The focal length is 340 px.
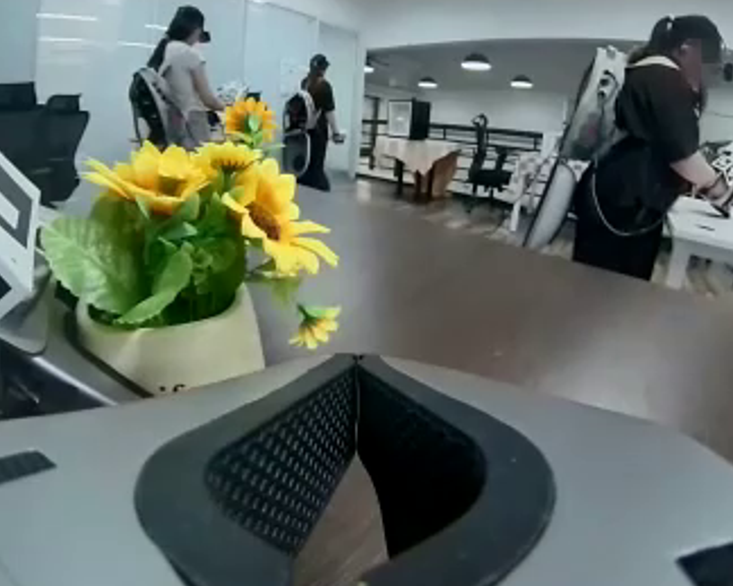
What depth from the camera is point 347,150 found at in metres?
5.40

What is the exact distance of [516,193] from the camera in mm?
3095

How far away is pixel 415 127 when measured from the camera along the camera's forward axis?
3.59m

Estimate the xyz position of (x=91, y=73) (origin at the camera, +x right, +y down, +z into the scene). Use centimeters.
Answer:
(-268.9, -187.9, 226.9)

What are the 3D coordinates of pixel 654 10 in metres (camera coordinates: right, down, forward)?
(3.340, -2.860, 2.240)

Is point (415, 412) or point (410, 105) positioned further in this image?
point (410, 105)

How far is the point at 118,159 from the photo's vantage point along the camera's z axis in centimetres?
290.2

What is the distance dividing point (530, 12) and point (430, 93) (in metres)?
2.67

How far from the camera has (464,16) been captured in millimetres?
3544

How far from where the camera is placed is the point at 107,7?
202.2 centimetres

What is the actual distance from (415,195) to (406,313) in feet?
14.32

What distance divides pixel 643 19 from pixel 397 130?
3306mm

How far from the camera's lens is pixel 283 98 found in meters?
4.05

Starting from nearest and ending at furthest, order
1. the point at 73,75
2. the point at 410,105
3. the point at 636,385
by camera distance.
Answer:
the point at 636,385 < the point at 73,75 < the point at 410,105

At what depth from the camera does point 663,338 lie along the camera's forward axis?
0.34 meters

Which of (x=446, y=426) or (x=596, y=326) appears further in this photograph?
(x=596, y=326)

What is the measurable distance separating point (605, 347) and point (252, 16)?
4684 mm
